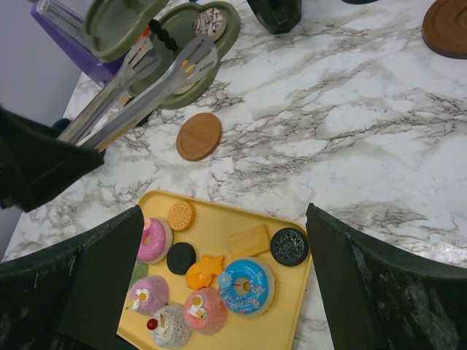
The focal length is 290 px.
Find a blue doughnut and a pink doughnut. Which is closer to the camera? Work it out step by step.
Blue doughnut: pixel (242, 302), depth ≈ 32.6 cm
Pink doughnut: pixel (157, 236), depth ≈ 42.0 cm
Depths: 32.6 < 42.0
Closer to the camera: blue doughnut
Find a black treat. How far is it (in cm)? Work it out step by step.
Position in the image: (289, 243)
Edge pixels: (276, 233), (303, 261)
Span in pixels = √((303 − 276)² + (261 − 233)²) = 39 px
Real span ≈ 4.6 cm
Distance = focal length × real span / span in pixels = 290 × 4.6 / 39 = 34.2 cm
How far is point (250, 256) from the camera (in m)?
0.367
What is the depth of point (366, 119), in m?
0.369
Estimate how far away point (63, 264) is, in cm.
8.1
